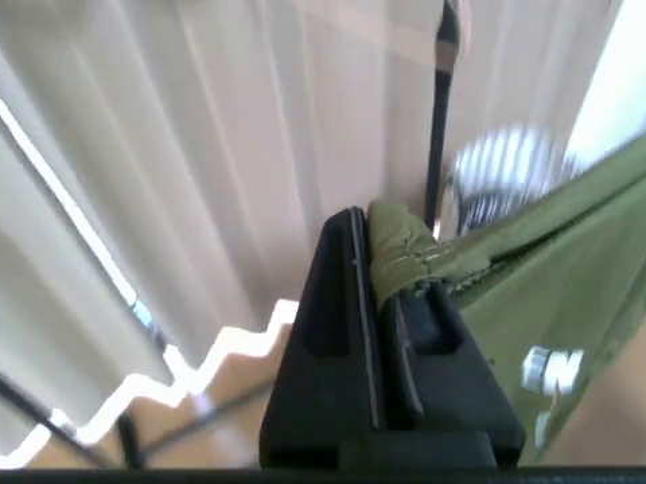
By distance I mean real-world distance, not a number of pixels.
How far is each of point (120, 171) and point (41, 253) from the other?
0.208m

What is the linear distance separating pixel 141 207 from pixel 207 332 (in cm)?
40.3

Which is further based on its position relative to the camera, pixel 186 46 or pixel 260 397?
pixel 260 397

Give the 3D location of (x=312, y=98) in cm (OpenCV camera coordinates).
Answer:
(-2.0, -27.0, 82.4)

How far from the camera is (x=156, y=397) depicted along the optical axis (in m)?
1.102

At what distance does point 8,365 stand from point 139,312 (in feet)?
0.835

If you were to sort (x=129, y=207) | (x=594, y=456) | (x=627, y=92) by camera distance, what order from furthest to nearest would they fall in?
1. (x=627, y=92)
2. (x=594, y=456)
3. (x=129, y=207)

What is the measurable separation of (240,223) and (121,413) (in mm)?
581

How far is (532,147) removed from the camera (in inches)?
40.24

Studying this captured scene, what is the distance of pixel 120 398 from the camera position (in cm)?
109.2

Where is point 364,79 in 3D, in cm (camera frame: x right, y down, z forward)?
(7.9, -31.4, 84.6)

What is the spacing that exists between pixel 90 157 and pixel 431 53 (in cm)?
66.1

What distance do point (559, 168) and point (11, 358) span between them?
122.7 centimetres

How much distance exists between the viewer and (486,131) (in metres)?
1.122

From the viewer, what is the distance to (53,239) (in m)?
0.754

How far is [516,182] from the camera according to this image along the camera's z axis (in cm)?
108.2

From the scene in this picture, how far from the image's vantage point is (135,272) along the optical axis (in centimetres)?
87.4

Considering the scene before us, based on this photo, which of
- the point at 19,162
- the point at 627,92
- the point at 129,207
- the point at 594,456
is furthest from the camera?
the point at 627,92

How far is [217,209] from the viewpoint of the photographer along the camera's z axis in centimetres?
87.3

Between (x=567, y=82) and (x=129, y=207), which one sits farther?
(x=567, y=82)

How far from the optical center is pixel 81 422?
1.068 m

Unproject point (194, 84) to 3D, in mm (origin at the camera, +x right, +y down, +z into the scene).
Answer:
(-208, -256, 708)

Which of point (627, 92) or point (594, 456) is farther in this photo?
point (627, 92)
